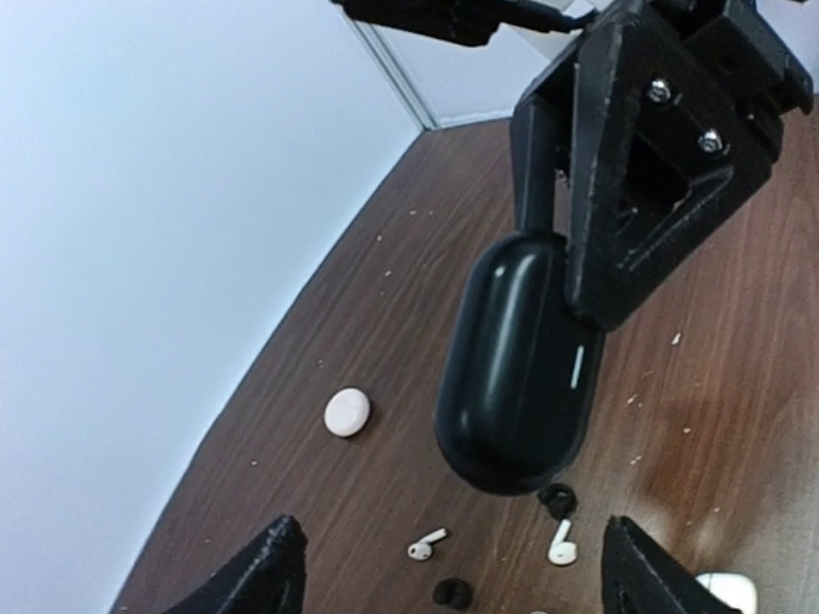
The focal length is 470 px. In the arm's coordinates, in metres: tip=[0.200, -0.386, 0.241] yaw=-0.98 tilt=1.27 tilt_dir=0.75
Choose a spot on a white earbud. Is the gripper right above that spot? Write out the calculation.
White earbud: pixel (563, 553)
Where the gripper would land: below the picture
Gap right in the picture ≈ -0.030 m
Gap up in the picture ≈ 0.053 m
Picture right, in the arm's axes = (cos(yaw), sin(yaw)) = (cos(-0.98), sin(-0.98)) = (0.557, -0.830)
Picture up, in the arm's axes = (-sin(yaw), cos(yaw)) = (0.830, 0.557)
Move = gap right × picture right + gap up × picture up = -0.030 × (0.557, -0.830) + 0.053 × (0.830, 0.557) = (0.027, 0.054) m
Goal = tip + move = (0.200, -0.386) + (0.027, 0.054) = (0.227, -0.332) m
Distance to move = √(0.027² + 0.054²) = 0.060 m
Lined up (within 0.02 m)? 0.060 ≥ 0.02, so no
